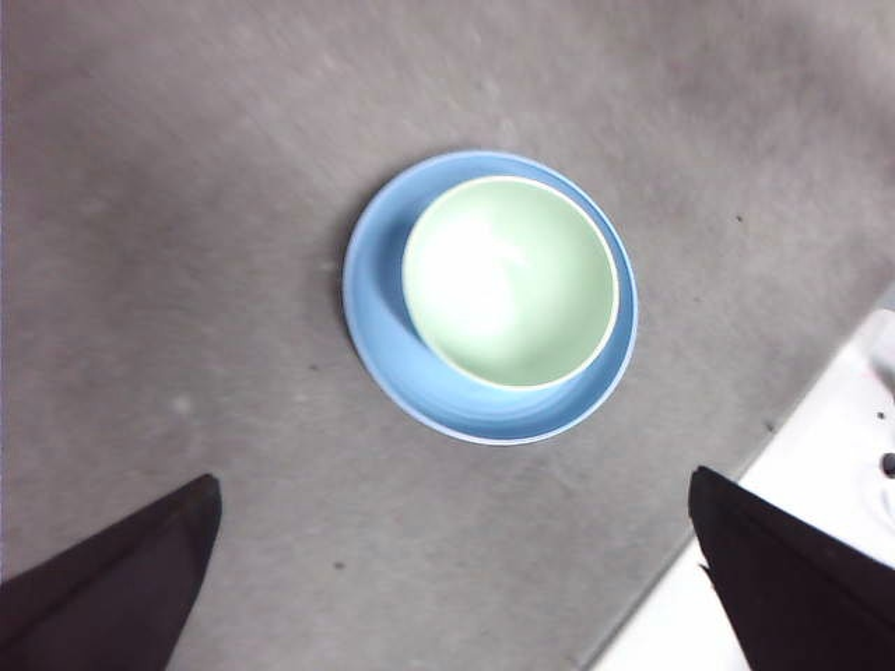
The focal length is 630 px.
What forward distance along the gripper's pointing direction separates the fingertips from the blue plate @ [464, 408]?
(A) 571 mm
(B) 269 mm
(B)
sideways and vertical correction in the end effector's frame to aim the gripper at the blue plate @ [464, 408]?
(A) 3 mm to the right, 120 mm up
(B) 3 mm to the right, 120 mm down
(B)
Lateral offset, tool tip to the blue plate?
3 mm to the right
